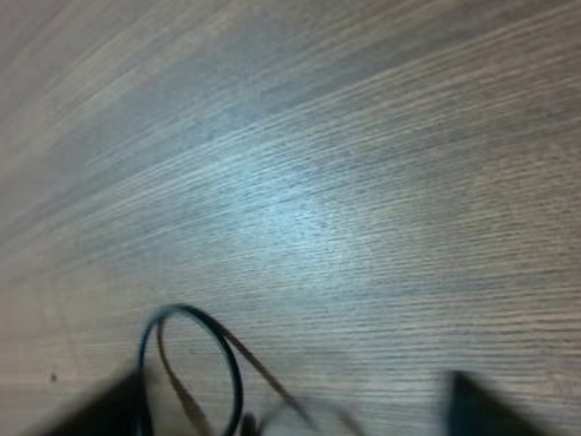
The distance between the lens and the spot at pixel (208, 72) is 257 mm.
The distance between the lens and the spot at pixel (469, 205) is 182 mm.
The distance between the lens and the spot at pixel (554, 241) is 165 mm.
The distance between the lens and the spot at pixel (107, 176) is 325 mm.
